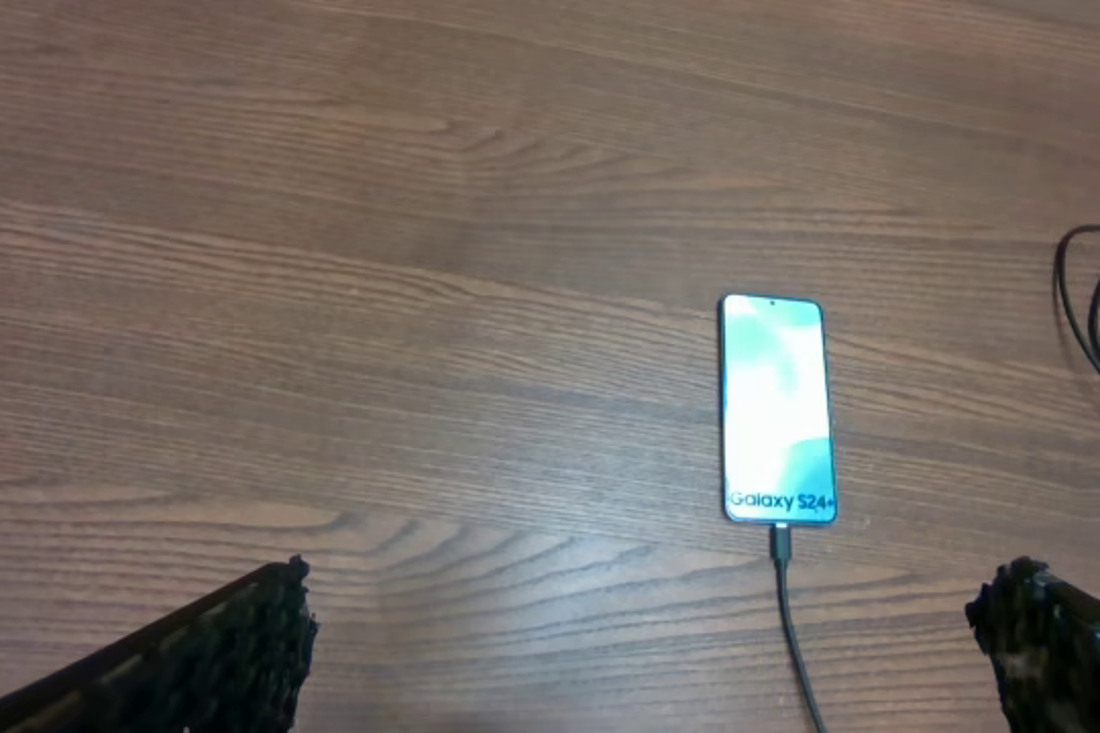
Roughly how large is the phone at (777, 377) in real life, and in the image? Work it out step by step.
True span ≈ 15.8 cm
Opposite edges: (775, 296), (781, 522)
Apparent span = sqrt((781 - 775)^2 + (522 - 296)^2) = 226 px
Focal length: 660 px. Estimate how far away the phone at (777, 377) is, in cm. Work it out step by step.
Depth = focal length * true span / apparent span = 660 * 15.8 / 226 = 46.1 cm
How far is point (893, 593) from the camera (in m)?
0.43
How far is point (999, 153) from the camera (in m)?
0.57
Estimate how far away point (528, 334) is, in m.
0.44
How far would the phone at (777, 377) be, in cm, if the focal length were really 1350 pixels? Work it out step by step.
Depth = focal length * true span / apparent span = 1350 * 15.8 / 226 = 94.4 cm
